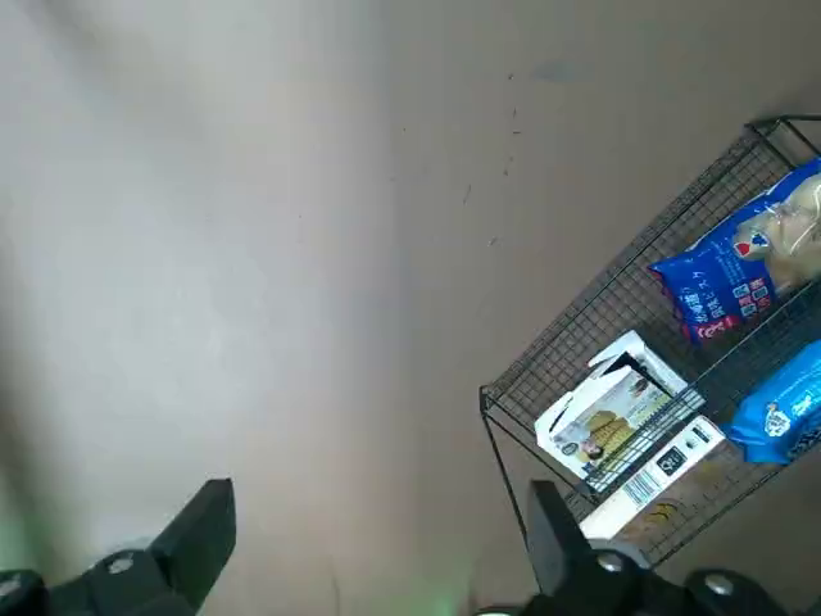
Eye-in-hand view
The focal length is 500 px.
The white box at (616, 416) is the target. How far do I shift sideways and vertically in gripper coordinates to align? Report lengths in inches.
You'd move 9 in to the right and 4 in down.
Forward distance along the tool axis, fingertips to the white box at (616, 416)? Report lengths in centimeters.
36 cm forward.
